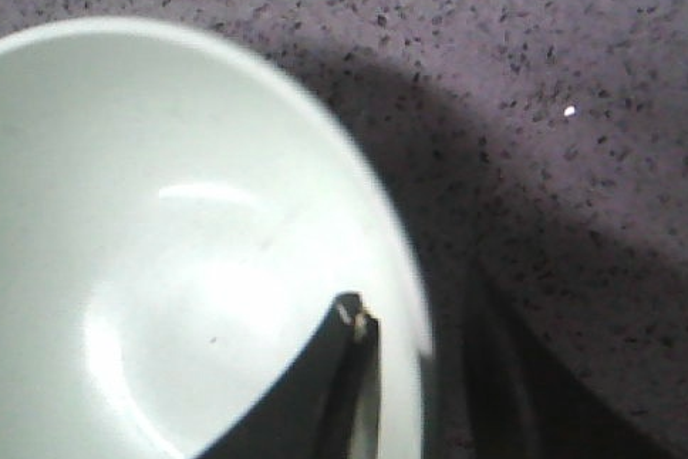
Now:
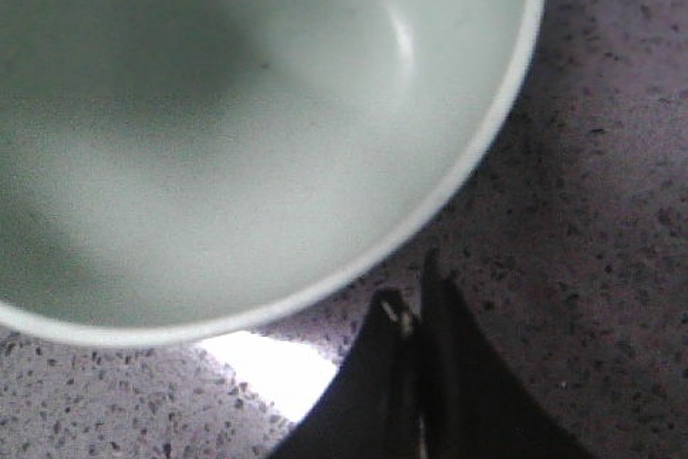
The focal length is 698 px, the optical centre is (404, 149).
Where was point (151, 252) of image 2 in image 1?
out of view
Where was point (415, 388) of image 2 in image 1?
on the gripper
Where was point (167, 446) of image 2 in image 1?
out of view
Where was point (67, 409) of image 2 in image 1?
out of view
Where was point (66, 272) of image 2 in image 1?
out of view
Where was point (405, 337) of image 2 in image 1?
on the gripper
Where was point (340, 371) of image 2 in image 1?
on the gripper
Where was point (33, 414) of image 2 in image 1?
out of view
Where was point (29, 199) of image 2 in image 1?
out of view
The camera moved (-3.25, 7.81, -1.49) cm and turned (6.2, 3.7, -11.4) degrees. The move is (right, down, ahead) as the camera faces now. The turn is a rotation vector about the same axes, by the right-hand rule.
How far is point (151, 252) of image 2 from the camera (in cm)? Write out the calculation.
Same point in image 1: out of view, so can't triangulate
Estimated depth ≈ 14.4 cm
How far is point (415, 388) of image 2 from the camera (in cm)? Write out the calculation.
Same point in image 1: it moves with the camera, so can't triangulate
Estimated depth ≈ 9.3 cm
